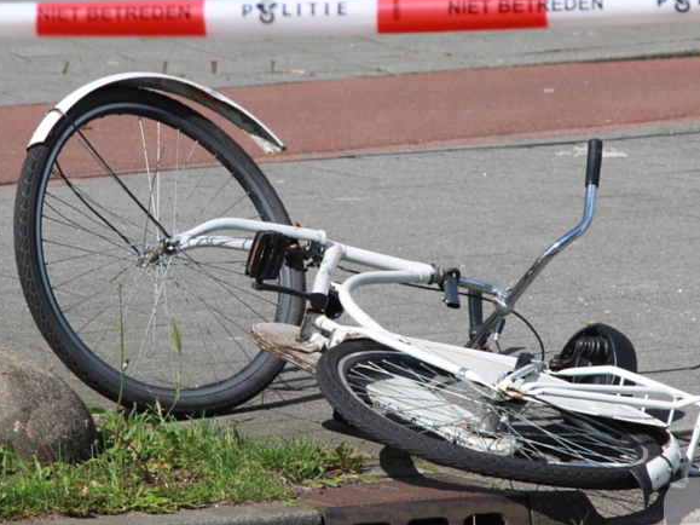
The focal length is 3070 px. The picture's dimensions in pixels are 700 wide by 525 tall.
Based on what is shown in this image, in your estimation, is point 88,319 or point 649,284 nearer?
point 88,319

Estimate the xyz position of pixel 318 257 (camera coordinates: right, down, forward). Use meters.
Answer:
(-0.09, -0.02, 9.12)

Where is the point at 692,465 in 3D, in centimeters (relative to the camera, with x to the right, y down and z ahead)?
(97, 57, 871)

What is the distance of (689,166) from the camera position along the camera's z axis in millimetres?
17456

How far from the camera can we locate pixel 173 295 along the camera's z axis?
10.5 meters

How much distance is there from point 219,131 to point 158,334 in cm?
94

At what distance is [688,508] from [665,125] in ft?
38.1

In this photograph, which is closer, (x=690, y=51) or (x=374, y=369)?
(x=374, y=369)

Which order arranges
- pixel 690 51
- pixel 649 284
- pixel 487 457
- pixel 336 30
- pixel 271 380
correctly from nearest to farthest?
pixel 487 457 → pixel 271 380 → pixel 649 284 → pixel 336 30 → pixel 690 51

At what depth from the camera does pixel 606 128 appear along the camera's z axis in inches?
786

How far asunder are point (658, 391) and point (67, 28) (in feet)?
27.0

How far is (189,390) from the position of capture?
31.2 ft

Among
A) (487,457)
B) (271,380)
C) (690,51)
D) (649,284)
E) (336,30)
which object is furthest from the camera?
(690,51)

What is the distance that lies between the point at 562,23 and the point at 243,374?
6913mm

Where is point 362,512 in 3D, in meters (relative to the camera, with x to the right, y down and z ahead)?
(0.03, 0.66, 8.18)

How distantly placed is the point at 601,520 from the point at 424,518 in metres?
0.54

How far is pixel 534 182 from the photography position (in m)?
16.7

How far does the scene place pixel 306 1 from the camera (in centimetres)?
1620

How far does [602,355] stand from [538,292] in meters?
3.62

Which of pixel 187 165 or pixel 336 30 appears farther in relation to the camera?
pixel 336 30

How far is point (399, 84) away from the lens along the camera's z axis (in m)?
22.9

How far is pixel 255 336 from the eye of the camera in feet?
29.2

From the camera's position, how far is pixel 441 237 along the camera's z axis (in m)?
14.3
